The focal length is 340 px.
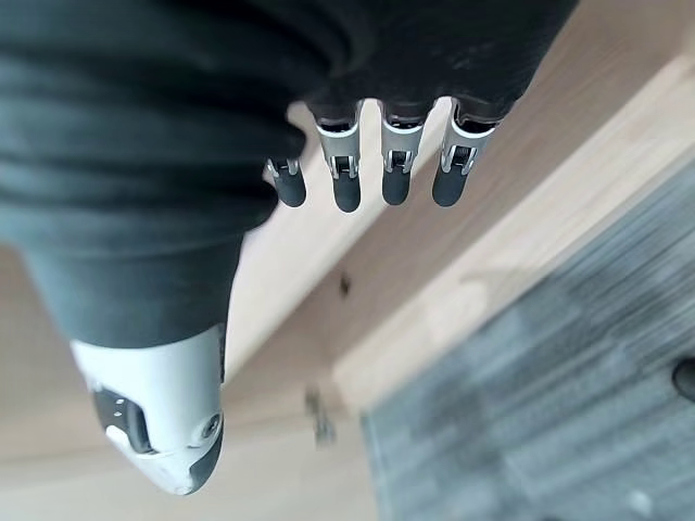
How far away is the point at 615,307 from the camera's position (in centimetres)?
54.6

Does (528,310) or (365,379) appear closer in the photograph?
(528,310)

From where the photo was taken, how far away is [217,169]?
0.179 ft

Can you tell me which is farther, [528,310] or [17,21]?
[528,310]

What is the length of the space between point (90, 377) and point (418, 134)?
5.38 inches

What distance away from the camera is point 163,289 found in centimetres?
6.3

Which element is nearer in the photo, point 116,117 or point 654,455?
point 116,117

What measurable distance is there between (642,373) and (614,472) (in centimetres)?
15.2

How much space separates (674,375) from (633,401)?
0.07m

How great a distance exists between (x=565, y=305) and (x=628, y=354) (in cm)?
10.8

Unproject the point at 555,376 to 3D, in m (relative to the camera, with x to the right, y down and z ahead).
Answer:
(0.370, 0.166, 0.577)

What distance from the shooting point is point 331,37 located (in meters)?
0.06

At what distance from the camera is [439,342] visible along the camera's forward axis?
2.120 feet

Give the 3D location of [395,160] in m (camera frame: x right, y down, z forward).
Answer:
(0.029, -0.054, 0.161)

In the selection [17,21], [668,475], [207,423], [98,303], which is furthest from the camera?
[668,475]

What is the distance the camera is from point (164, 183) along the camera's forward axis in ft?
0.16

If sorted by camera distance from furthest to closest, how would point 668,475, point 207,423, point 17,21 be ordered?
point 668,475
point 207,423
point 17,21

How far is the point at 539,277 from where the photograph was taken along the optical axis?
565 mm

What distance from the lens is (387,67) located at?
0.229 ft

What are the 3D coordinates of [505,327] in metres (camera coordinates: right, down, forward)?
(0.317, 0.093, 0.635)

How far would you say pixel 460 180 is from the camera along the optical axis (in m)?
0.16

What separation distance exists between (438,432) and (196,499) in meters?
0.45
